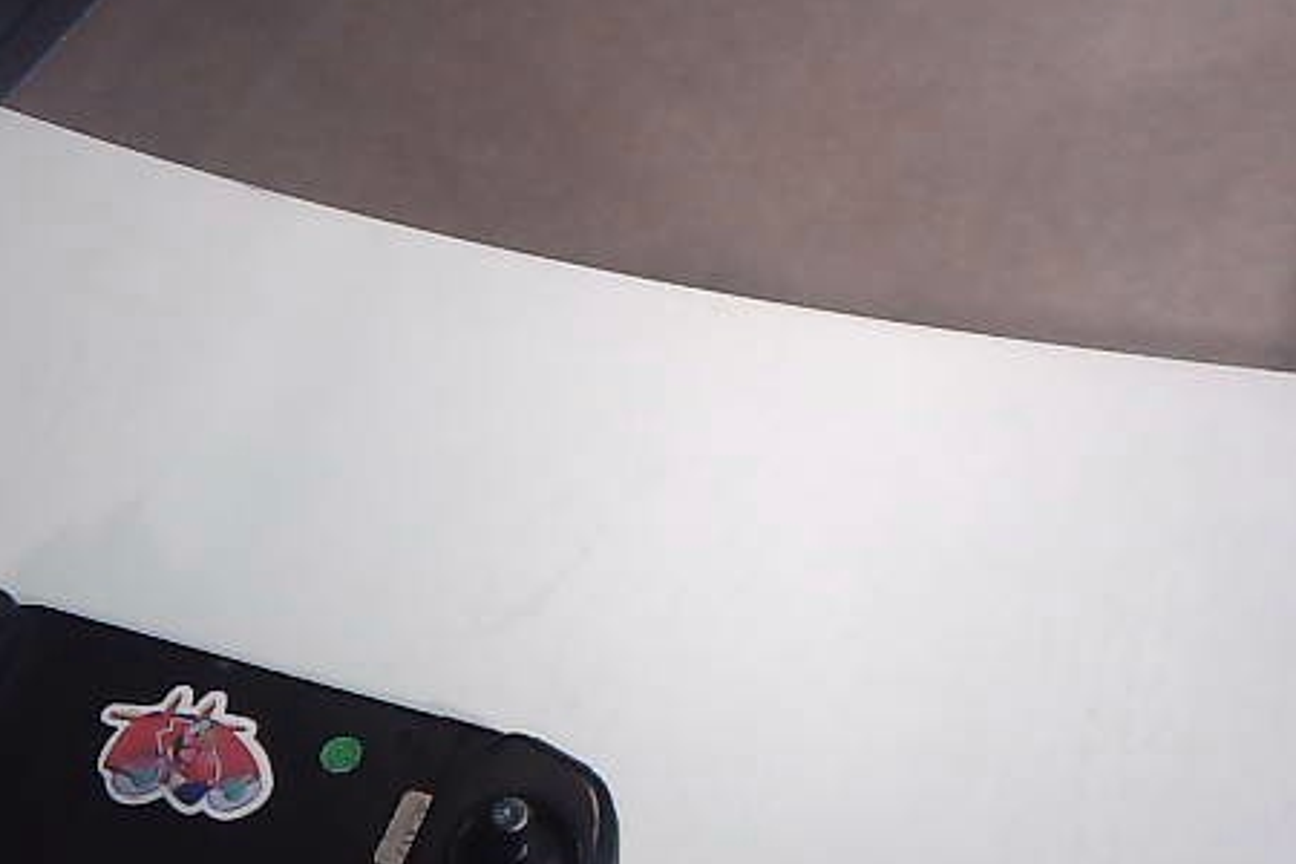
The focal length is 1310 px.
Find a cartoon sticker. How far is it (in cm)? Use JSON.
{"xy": [180, 753], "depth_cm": 32.1}
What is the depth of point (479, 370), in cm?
41.7
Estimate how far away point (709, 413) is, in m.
0.399
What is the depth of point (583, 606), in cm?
36.8
